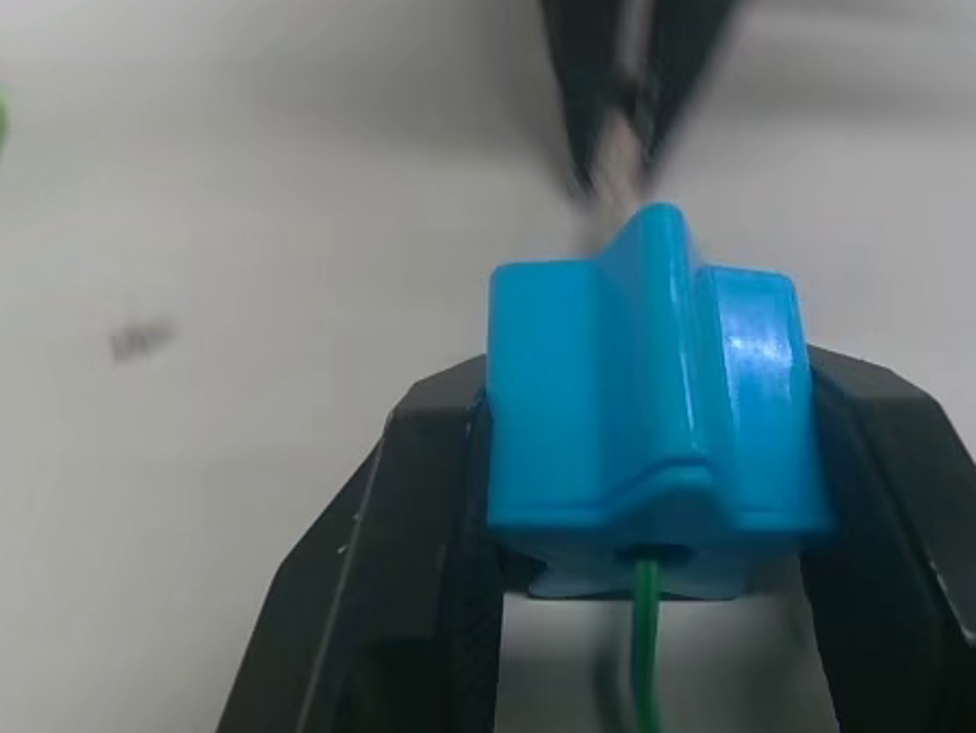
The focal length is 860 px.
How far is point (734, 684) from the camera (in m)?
0.084
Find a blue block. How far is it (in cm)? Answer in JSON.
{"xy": [649, 378], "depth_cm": 7.2}
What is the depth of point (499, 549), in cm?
7.9
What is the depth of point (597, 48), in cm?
11.0
